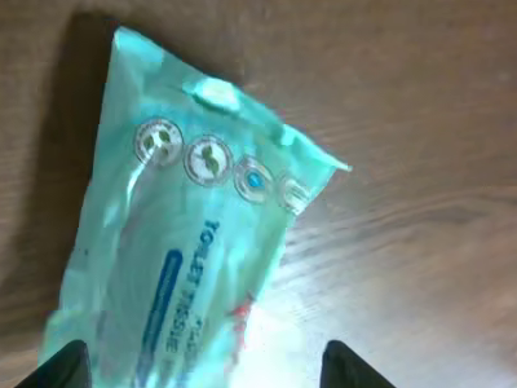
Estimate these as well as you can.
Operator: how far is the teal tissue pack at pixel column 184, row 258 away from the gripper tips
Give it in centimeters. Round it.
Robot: 4 centimeters.
